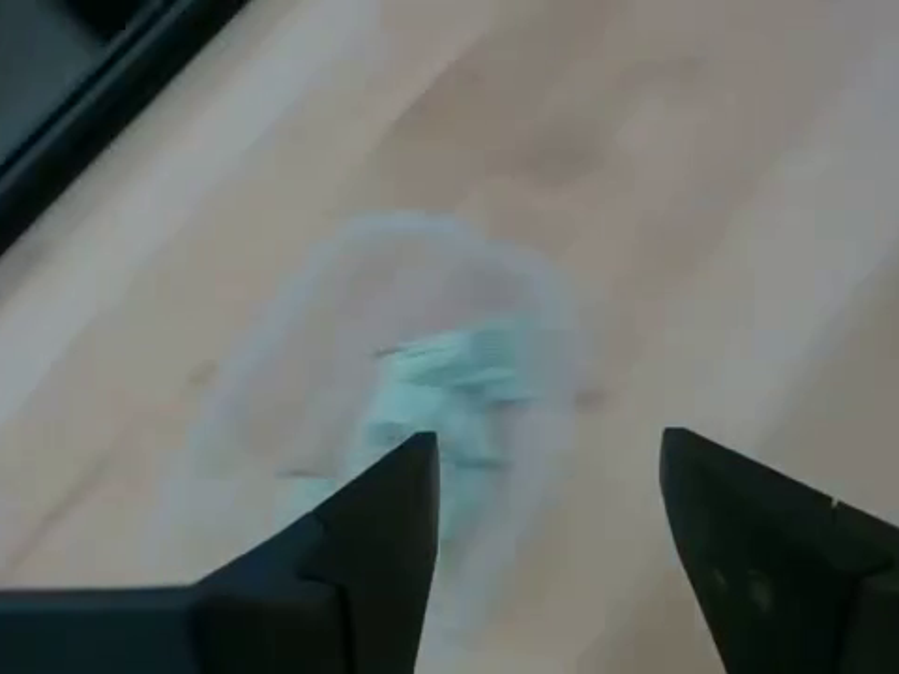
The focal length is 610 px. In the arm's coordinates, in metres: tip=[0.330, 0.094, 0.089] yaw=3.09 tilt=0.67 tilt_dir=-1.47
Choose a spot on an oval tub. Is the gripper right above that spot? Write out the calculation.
Oval tub: pixel (392, 403)
Spot straight below the gripper: (558, 491)
Gap right in the image ≈ -0.058 m
Gap up in the image ≈ 0.031 m
Image right, in the arm's axes = (cos(yaw), sin(yaw)) = (cos(3.09), sin(3.09)) = (-0.999, 0.052)
Image up, in the arm's axes = (-sin(yaw), cos(yaw)) = (-0.052, -0.999)
Move = gap right × image right + gap up × image up = -0.058 × (-0.999, 0.052) + 0.031 × (-0.052, -0.999) = (0.056, -0.034) m
Goal = tip + move = (0.330, 0.094) + (0.056, -0.034) = (0.386, 0.060) m
Length of the move = √(0.056² + (-0.034)²) = 0.066 m
Lined up (within 0.02 m)? 0.066 ≥ 0.02, so no
